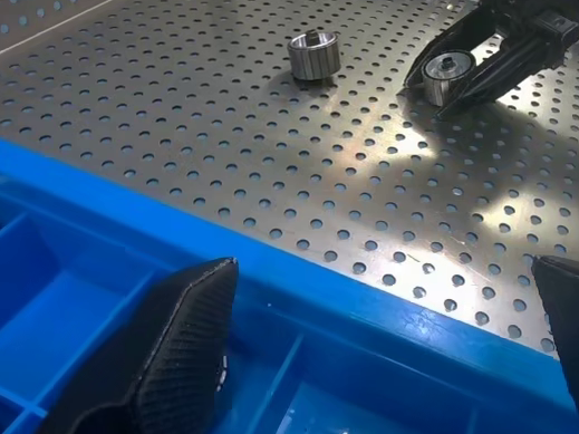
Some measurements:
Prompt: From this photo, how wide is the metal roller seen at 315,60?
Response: Close to 3.4 centimetres.

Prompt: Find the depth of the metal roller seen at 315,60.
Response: Around 28.8 centimetres.

